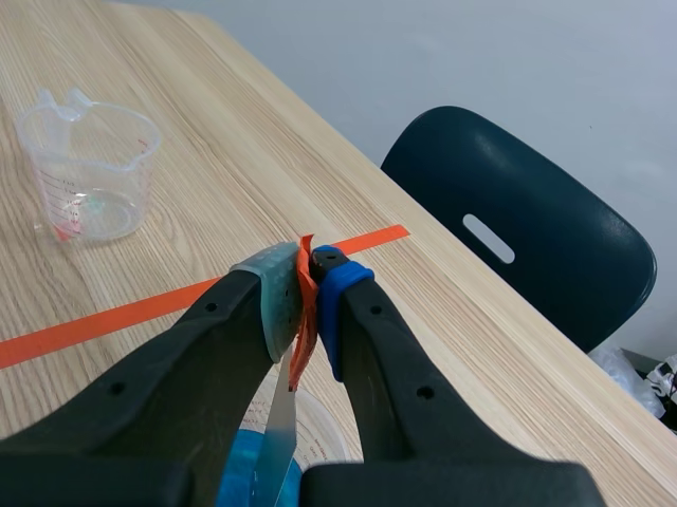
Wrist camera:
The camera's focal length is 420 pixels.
What depth would a depth sensor at the camera report for the spot at (92, 168)?
A: 281 mm
B: 552 mm
-> A
Compare the spot at (144, 170) with the spot at (309, 191): which one is closer to the camera?
A: the spot at (309, 191)
B: the spot at (144, 170)
-> B
what is distance of the spot at (229, 124) to the camera
A: 915 mm
B: 531 mm
-> B
